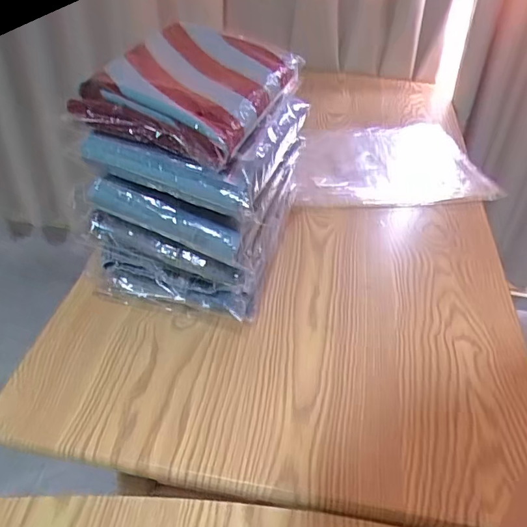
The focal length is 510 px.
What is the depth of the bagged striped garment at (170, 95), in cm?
57.6
